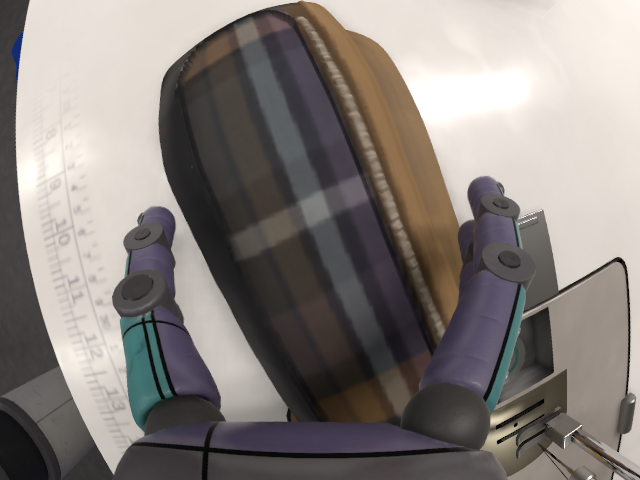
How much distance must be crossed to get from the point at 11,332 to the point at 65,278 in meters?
1.300

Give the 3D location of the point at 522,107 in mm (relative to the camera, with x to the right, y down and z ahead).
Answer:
(93, -61, 123)

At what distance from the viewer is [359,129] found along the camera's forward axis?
0.335 ft

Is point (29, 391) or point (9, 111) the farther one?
point (9, 111)

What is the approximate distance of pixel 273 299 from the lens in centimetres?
10.2

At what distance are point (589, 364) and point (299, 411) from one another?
0.497 ft

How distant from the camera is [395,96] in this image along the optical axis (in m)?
0.118

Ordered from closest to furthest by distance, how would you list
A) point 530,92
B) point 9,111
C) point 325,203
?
point 325,203 → point 530,92 → point 9,111

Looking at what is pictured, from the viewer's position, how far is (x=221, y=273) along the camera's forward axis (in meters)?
0.110

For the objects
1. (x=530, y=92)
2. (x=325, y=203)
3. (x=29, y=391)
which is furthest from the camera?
(x=29, y=391)

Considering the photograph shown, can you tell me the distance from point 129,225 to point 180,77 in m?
0.059

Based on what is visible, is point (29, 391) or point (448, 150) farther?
point (29, 391)

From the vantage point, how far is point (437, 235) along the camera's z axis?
11.6 cm

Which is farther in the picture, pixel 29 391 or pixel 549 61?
pixel 29 391

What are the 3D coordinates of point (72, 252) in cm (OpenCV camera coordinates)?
(-10.5, 0.5, 11.3)

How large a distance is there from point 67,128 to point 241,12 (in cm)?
9.3

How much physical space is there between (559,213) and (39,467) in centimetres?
57.0

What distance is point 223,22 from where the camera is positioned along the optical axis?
116 millimetres

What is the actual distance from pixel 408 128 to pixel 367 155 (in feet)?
0.098

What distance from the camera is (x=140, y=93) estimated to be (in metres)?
0.115

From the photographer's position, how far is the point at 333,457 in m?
0.029

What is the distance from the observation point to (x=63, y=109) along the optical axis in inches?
4.42

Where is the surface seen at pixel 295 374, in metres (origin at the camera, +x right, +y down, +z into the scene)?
(-0.008, 0.044, 0.101)
